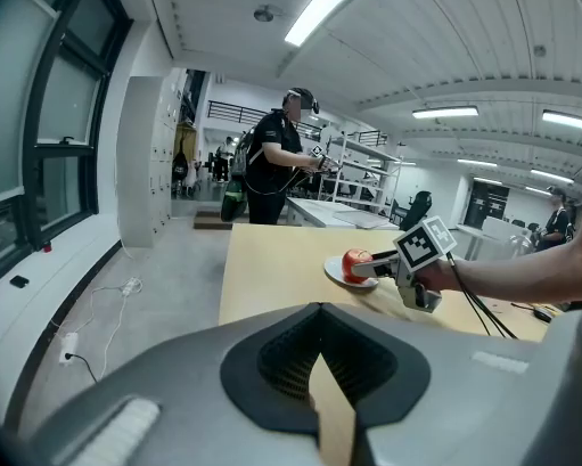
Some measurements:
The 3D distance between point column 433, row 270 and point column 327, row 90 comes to 3.9 m.
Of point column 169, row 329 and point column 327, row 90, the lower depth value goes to point column 169, row 329.
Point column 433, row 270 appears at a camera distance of 0.2 m.
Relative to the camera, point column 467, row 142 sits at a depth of 2.7 m.
